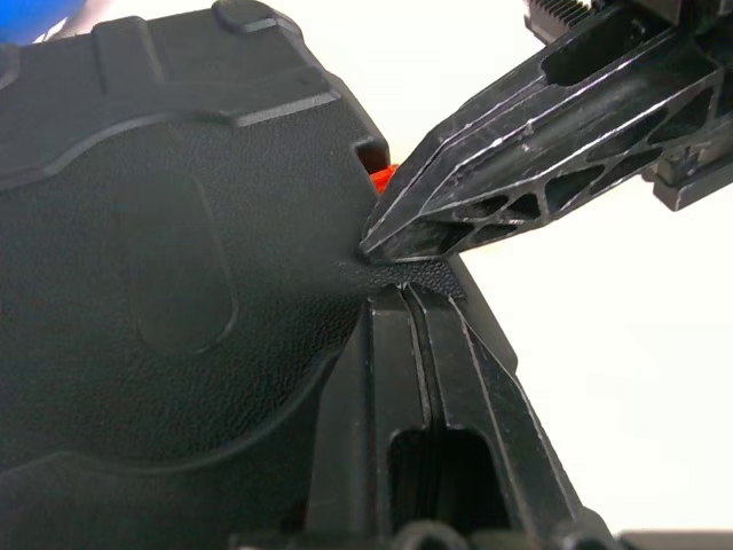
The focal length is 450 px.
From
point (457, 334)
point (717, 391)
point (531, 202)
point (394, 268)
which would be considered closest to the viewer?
point (457, 334)

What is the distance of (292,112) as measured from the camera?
0.458ft

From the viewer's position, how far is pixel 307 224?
116 millimetres

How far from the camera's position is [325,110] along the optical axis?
0.140 meters

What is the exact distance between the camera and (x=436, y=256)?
0.359 ft

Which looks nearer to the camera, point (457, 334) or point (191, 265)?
point (457, 334)

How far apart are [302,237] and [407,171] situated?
3.2 cm

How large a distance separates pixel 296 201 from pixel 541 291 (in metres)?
0.102

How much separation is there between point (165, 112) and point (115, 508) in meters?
0.111

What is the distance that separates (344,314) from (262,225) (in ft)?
0.109

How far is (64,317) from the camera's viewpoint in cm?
10.1

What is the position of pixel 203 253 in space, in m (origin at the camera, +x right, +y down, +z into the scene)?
(-0.040, -0.005, 0.111)

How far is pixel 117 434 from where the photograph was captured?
0.088 meters

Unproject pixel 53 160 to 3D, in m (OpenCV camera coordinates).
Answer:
(-0.090, -0.033, 0.127)

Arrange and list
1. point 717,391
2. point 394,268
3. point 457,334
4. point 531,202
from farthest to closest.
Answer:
1. point 717,391
2. point 394,268
3. point 531,202
4. point 457,334

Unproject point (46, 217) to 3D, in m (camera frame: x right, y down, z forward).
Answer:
(-0.084, -0.015, 0.116)

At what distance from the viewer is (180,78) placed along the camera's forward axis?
153 millimetres

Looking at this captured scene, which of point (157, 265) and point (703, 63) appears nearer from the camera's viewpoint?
point (703, 63)

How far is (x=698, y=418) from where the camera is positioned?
0.148m

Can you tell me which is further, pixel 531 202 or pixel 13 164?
pixel 13 164

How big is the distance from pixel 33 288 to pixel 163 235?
0.103 feet

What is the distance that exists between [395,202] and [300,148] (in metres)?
0.045

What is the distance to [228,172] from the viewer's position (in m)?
0.125
